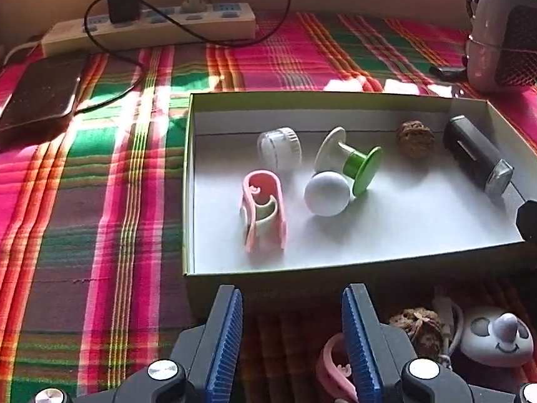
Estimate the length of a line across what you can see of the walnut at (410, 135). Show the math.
Physical span ≈ 2.9 cm
Edge pixels: (400, 125), (429, 154)
Apparent span = √((429 − 400)² + (154 − 125)²) = 41 px
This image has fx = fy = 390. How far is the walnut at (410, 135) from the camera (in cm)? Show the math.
Depth = focal length × physical span ÷ apparent span = 390 × 2.9 ÷ 41 = 27.6 cm
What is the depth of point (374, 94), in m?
0.271
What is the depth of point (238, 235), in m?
0.208
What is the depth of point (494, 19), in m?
0.323
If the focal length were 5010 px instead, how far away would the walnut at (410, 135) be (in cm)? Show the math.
Depth = focal length × physical span ÷ apparent span = 5010 × 2.9 ÷ 41 = 354.4 cm
